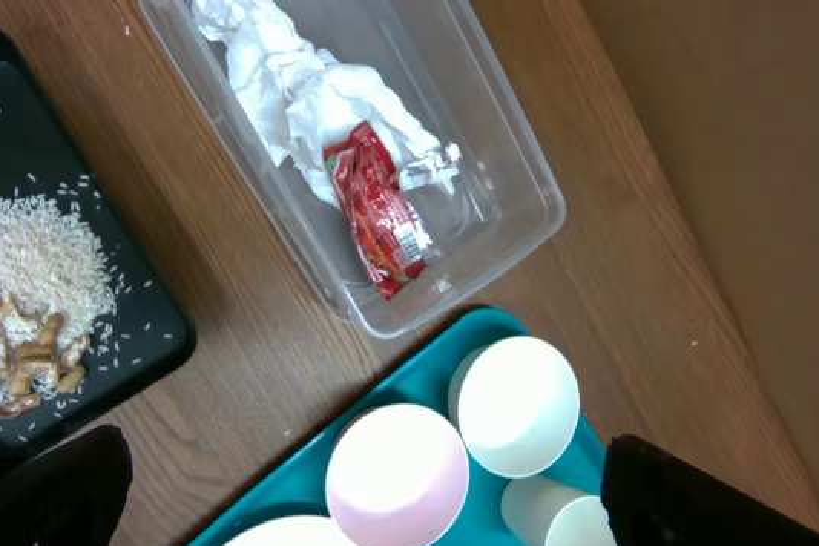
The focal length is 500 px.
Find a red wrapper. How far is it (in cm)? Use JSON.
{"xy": [388, 232], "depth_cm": 41.0}
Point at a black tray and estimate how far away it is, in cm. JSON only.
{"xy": [6, 148], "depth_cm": 35.8}
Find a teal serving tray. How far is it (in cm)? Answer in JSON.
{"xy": [290, 493], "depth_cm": 41.4}
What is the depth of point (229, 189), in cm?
40.7
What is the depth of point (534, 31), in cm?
49.7
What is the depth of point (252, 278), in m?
0.41
